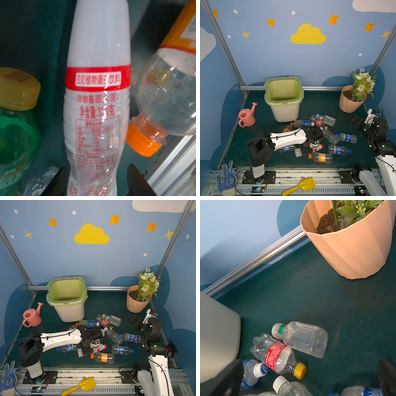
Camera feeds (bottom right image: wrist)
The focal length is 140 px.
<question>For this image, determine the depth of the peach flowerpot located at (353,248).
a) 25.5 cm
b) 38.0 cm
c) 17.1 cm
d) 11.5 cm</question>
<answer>a)</answer>
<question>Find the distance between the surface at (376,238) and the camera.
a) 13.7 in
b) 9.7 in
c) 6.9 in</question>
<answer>b)</answer>
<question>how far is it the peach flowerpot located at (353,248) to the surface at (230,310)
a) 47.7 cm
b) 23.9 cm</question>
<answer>a)</answer>
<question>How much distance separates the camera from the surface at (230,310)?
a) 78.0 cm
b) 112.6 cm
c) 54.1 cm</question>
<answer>c)</answer>
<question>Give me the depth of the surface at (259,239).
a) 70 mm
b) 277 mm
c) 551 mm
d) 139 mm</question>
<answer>c)</answer>
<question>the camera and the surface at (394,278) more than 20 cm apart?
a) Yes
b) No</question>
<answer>a)</answer>
